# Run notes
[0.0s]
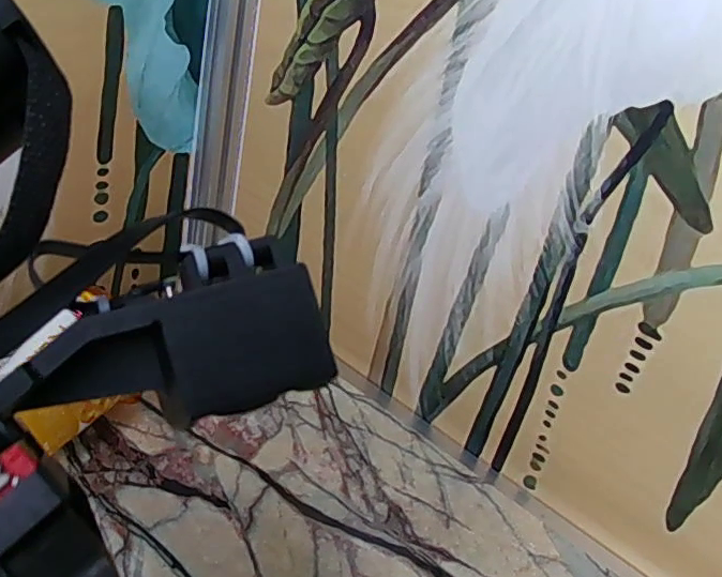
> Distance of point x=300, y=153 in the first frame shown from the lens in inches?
25.1 in
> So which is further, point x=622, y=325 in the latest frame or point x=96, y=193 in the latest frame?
point x=96, y=193 in the latest frame
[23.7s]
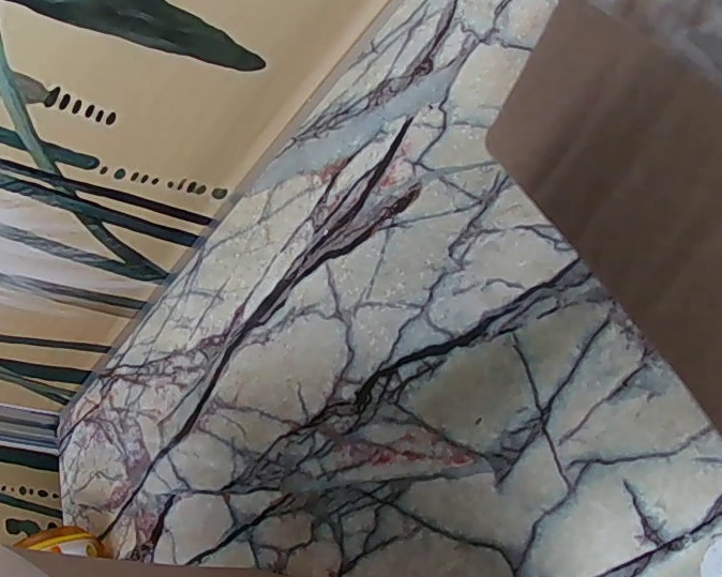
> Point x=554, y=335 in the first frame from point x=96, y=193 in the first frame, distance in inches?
16.5 in
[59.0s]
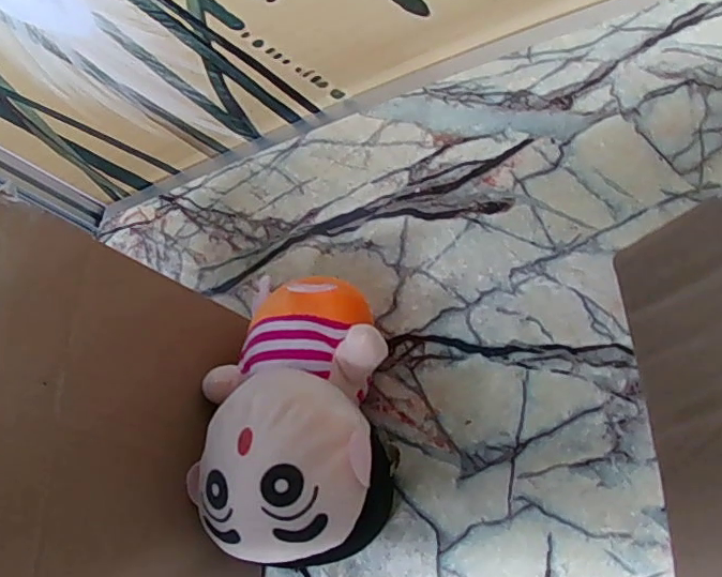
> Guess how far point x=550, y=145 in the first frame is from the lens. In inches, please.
18.8 in
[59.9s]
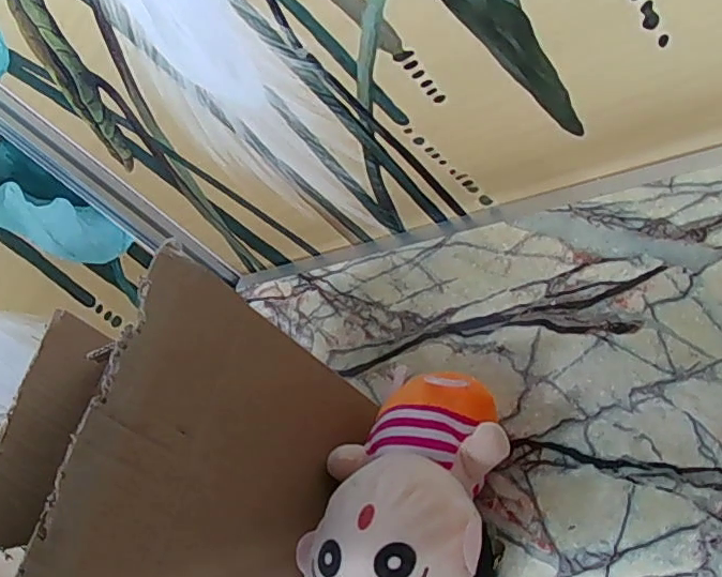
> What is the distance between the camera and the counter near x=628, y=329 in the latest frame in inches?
17.4 in
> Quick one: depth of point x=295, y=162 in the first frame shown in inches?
25.4 in
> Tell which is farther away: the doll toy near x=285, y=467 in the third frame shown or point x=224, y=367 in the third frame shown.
point x=224, y=367 in the third frame shown
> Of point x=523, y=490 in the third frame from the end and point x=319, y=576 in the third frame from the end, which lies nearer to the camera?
point x=523, y=490 in the third frame from the end
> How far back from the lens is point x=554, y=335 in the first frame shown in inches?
20.1 in
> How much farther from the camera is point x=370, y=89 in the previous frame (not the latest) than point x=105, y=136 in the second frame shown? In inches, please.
3.1 in
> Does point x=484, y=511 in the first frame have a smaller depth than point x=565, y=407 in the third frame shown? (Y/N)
N
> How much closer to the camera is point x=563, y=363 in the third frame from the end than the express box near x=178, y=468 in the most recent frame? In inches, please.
2.5 in
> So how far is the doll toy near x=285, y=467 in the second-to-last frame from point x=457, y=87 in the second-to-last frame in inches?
11.8 in
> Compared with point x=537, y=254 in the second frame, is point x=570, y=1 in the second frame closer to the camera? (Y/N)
Y
